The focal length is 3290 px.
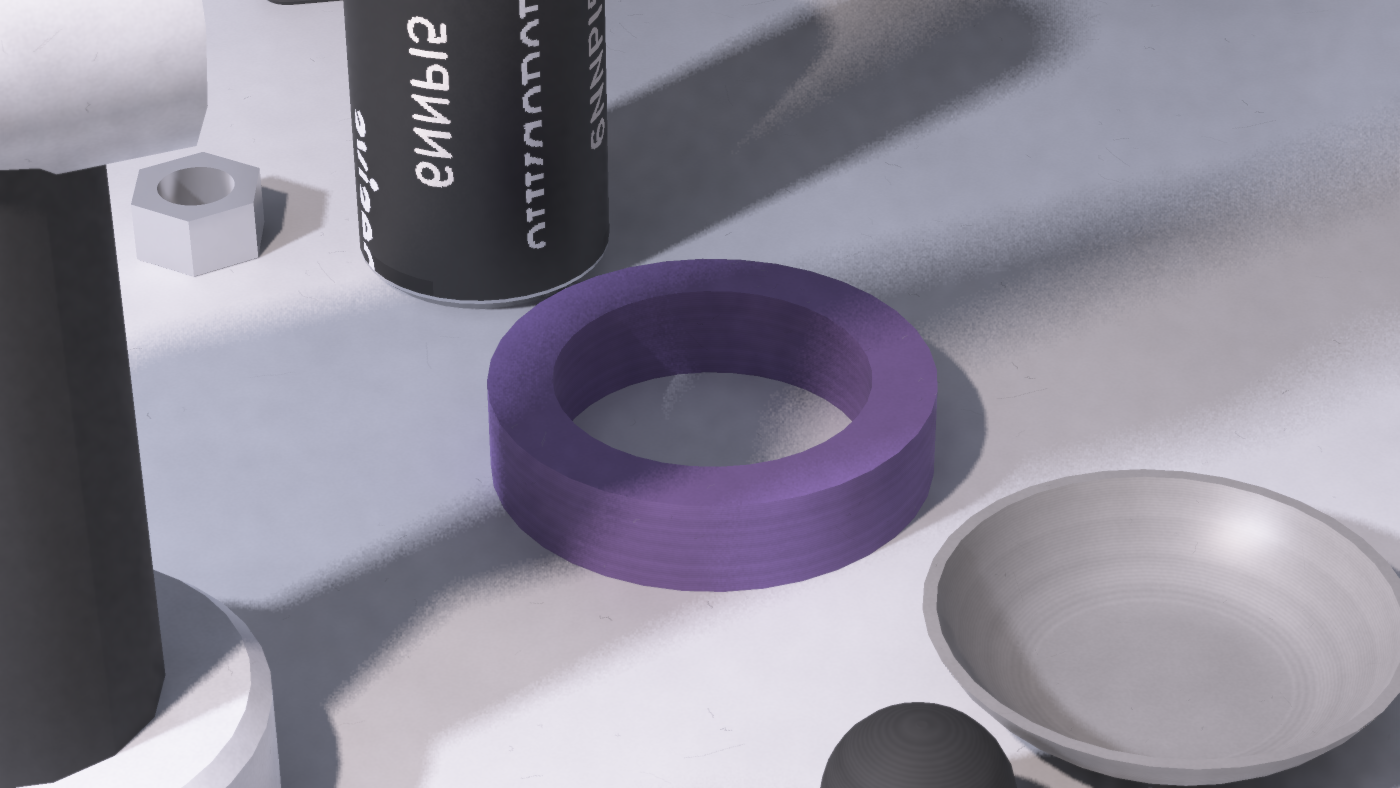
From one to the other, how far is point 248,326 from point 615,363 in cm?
10.0

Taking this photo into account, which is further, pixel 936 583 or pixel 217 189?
pixel 217 189

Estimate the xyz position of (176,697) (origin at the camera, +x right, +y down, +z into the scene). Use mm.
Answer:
(-105, 61, 662)

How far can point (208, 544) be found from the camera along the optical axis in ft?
2.51

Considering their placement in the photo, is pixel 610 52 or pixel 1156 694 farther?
pixel 610 52

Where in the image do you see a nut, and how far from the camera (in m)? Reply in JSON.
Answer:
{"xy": [198, 214], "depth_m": 0.857}

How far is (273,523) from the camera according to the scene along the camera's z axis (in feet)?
2.53

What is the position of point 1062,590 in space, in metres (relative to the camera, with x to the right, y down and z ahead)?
(0.081, 0.044, 0.738)

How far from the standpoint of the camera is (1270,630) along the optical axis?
0.73 metres

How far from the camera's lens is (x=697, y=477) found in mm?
745

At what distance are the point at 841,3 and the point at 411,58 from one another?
22.1 centimetres

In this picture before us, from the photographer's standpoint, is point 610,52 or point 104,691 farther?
point 610,52

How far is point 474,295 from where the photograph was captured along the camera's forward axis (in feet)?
2.77

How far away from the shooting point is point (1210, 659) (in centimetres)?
72.2

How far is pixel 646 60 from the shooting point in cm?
96.5

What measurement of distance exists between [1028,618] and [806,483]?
0.192 ft

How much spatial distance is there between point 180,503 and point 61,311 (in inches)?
7.56

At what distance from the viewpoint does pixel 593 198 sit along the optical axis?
0.85m
